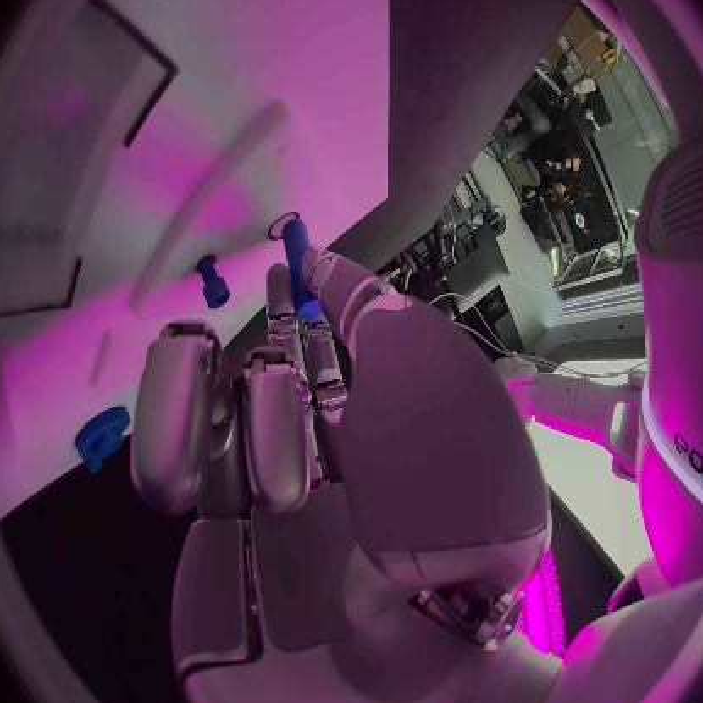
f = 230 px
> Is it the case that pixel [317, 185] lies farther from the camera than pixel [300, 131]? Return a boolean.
True
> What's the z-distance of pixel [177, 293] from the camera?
Around 10.6 cm
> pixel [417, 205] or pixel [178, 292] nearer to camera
Pixel [178, 292]
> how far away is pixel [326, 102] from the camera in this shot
Around 7.6 cm
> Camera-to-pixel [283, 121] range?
Around 7.1 cm
